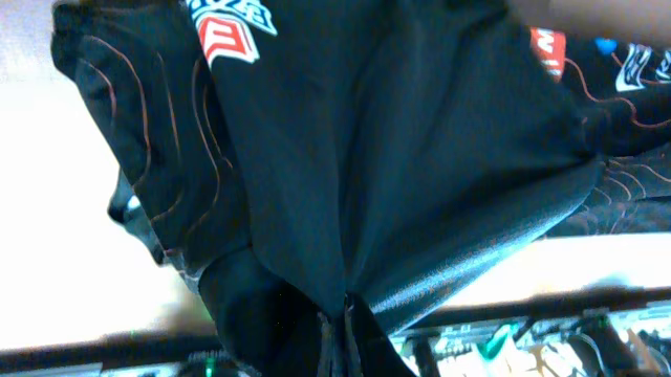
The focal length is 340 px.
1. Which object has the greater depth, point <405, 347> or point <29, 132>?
point <405, 347>
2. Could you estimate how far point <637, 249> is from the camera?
16.3 inches
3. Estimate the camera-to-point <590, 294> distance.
18.7 inches
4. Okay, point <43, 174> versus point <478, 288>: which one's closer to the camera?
point <43, 174>
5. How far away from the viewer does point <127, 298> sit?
11.9 inches
